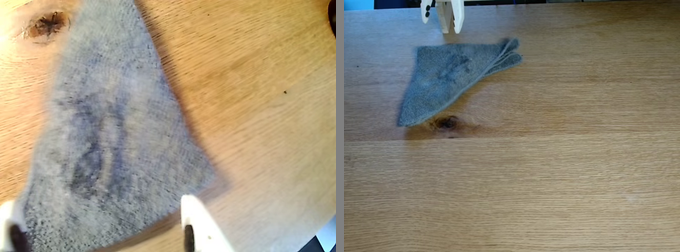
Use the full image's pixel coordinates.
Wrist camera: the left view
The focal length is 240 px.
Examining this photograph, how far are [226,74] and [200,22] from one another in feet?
0.207

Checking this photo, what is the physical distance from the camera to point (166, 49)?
23.3cm

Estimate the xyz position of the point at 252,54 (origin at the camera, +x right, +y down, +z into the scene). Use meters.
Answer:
(0.099, -0.072, 0.244)

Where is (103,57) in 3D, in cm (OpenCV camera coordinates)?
(-5.7, -5.9, 21.9)

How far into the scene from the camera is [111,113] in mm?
220

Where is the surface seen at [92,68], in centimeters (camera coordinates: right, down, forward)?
(-6.7, -4.9, 21.6)

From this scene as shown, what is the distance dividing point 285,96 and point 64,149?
240 millimetres

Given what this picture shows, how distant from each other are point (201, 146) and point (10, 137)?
18.8cm

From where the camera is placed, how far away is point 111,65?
0.727 feet

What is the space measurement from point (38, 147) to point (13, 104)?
0.166 feet

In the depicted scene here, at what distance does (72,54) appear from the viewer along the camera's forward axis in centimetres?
21.0

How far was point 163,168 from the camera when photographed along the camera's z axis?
0.218 meters

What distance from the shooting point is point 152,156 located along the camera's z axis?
218mm

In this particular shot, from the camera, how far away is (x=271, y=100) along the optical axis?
242 millimetres

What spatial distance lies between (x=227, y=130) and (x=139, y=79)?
0.099 m

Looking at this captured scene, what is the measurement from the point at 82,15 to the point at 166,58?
0.097 meters

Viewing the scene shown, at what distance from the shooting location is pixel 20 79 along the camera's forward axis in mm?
203

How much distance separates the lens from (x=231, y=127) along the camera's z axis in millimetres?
234
